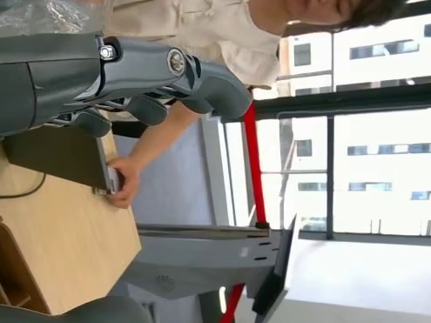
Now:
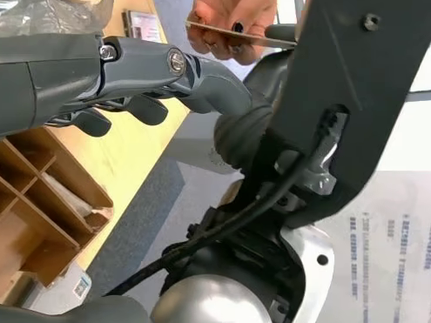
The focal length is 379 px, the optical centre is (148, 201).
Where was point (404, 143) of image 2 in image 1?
[335, 278]
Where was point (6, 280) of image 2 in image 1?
out of view
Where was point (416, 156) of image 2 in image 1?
[346, 292]
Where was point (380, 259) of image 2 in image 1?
out of view
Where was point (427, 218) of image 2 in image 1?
out of view
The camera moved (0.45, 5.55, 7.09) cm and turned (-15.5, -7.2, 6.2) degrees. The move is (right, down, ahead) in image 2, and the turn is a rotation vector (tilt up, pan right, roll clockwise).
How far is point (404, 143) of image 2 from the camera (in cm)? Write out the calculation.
Same point in image 1: (335, 278)
Lens distortion: small
With the camera's turn undone = (335, 278) rotated by (15.5, 7.2, -6.2) degrees = (398, 152)
Parallax in y = 152 - 143 = 9 px, too small to triangulate
Depth: about 226.0 cm
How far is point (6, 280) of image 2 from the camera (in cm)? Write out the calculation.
Same point in image 1: out of view, so can't triangulate
Depth: about 40.4 cm
